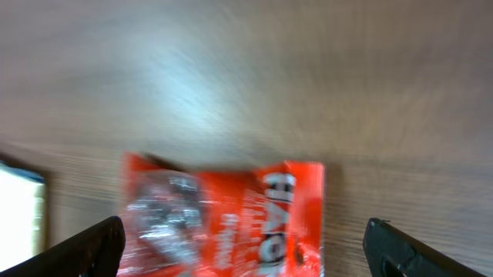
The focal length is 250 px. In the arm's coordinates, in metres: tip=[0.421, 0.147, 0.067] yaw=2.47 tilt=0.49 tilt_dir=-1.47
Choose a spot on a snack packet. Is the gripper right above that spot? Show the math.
Snack packet: at (192, 214)
Where the gripper would land: (279, 187)
Error right in the picture: about -0.059 m
Error up in the picture: about -0.024 m
Picture right, in the arm's axes = (cos(yaw), sin(yaw)) = (cos(2.47), sin(2.47)) = (-0.783, 0.622)
Picture up, in the arm's axes = (-sin(yaw), cos(yaw)) = (-0.622, -0.783)
Move = error right * picture right + error up * picture up = -0.059 * (-0.783, 0.622) + (-0.024) * (-0.622, -0.783) = (0.061, -0.018) m
Target = tip + move = (0.421, 0.147) + (0.061, -0.018) = (0.482, 0.129) m
Length of the move = sqrt(0.061^2 + (-0.018)^2) = 0.064 m
Lined up (within 0.02 m)? 0.064 >= 0.02, so no
